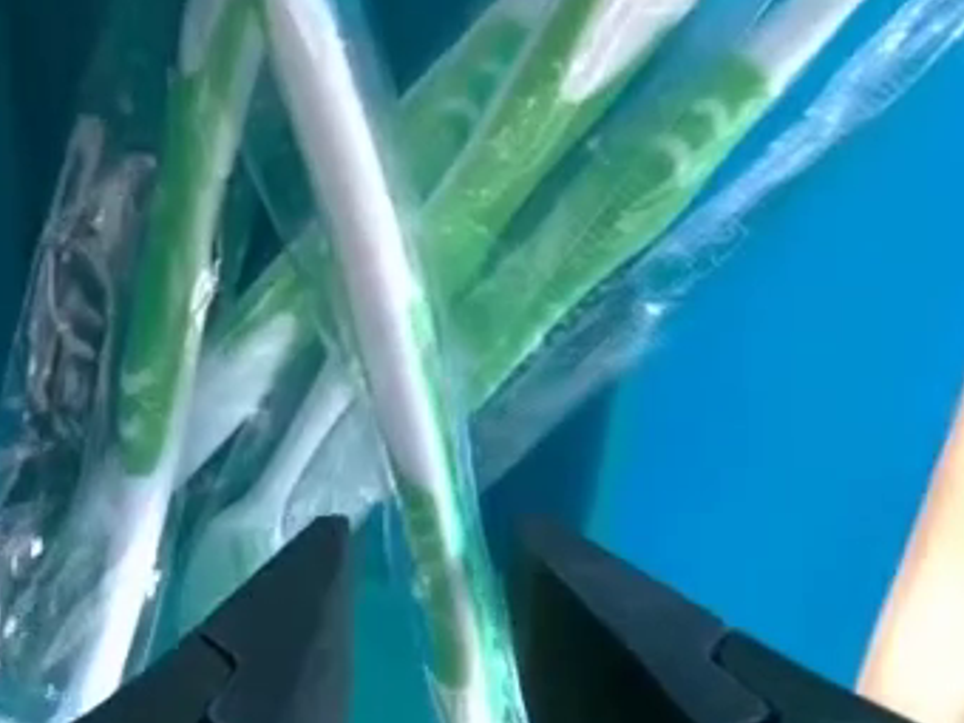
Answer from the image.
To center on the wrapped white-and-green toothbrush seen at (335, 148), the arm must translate left.
